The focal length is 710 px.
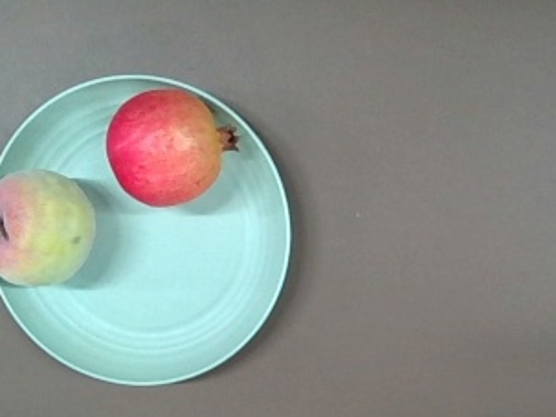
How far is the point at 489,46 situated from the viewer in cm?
52.9

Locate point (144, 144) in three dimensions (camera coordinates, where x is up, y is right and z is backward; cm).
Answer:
(4.1, -8.7, -47.7)

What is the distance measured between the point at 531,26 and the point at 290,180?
209mm

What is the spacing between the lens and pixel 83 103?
543 millimetres

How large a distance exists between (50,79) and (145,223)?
12.9cm

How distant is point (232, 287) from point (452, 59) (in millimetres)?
235

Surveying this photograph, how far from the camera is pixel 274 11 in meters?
0.544

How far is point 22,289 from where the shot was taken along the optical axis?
55.1cm

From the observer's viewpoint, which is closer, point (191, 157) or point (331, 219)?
point (191, 157)

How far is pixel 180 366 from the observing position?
54.0cm

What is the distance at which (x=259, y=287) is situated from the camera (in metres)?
0.533

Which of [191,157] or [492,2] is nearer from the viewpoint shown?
[191,157]

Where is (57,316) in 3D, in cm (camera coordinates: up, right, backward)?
(-8.5, -17.0, -55.3)

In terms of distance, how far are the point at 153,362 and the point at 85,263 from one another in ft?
0.303

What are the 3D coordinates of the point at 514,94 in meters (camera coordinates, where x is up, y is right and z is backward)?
(0.083, 0.175, -0.527)

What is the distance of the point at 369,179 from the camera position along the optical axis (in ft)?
1.762

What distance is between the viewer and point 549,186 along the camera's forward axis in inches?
20.64

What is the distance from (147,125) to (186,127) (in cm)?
2.5

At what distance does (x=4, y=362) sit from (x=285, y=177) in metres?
0.267

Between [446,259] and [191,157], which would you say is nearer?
[191,157]

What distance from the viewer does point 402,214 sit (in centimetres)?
53.5
